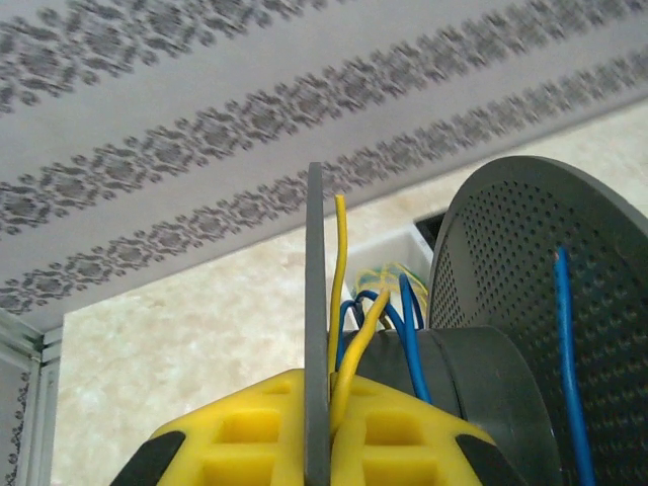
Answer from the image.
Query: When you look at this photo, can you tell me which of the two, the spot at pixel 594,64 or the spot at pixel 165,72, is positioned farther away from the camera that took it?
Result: The spot at pixel 594,64 is the farther one.
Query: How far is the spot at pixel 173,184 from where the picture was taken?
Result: Around 19.9 in.
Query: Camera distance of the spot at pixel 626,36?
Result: Its depth is about 22.4 in.
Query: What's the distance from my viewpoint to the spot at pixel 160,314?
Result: The spot at pixel 160,314 sits about 22.8 in away.
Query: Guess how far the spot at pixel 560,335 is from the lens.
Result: I'd say 4.0 in.
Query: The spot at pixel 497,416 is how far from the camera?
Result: Looks like 4.4 in.
